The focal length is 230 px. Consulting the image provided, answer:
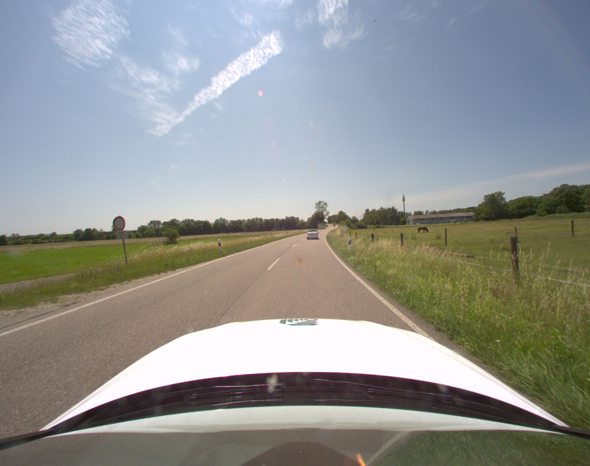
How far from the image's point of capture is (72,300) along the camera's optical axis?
5571mm

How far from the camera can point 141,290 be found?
6.22 meters

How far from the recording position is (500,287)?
14.8 feet

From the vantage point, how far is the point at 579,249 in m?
13.7

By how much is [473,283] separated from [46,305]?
31.5 ft

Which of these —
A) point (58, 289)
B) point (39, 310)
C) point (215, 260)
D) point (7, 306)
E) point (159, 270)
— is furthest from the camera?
point (215, 260)

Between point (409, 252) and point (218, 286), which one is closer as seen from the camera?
point (218, 286)

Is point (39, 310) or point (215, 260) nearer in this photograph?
point (39, 310)

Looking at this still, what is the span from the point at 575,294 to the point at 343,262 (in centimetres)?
747

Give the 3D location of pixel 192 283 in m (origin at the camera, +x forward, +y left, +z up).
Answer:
(6.96, 3.04, -1.48)

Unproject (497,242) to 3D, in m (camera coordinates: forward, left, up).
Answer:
(19.37, -16.78, -0.78)

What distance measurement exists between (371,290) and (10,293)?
31.3 ft

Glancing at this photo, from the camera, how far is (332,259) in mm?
12104

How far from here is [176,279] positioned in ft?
24.6

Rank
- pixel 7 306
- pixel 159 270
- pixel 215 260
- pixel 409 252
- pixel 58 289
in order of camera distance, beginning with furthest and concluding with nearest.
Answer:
pixel 215 260 → pixel 409 252 → pixel 159 270 → pixel 58 289 → pixel 7 306

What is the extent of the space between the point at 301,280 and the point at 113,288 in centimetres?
549

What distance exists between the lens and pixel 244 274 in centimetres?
815

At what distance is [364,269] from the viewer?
26.8 feet

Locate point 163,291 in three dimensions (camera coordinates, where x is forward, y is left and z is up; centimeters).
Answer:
(608, 339, -149)

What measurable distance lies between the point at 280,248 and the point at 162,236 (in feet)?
145

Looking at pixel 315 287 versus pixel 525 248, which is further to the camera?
pixel 525 248

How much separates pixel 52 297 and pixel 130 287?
162 cm

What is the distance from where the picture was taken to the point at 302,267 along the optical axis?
965 centimetres
